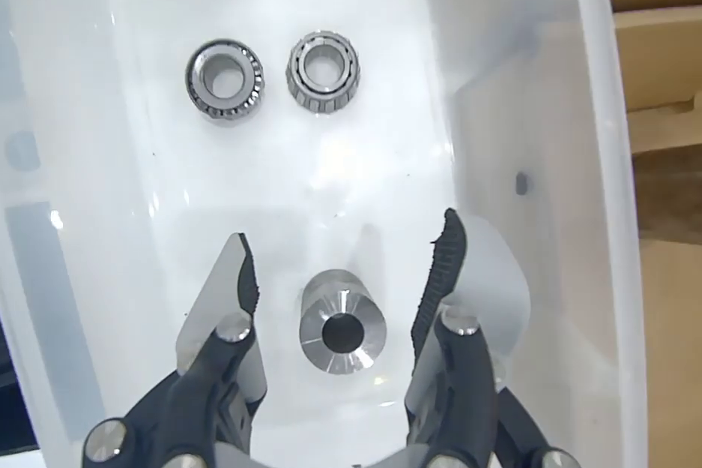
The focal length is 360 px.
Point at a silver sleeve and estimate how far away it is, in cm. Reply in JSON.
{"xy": [343, 331], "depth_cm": 15.2}
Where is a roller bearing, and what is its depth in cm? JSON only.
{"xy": [225, 80], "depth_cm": 18.5}
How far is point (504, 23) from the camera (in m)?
0.138
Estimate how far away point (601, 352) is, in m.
0.120
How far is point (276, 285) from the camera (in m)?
0.199
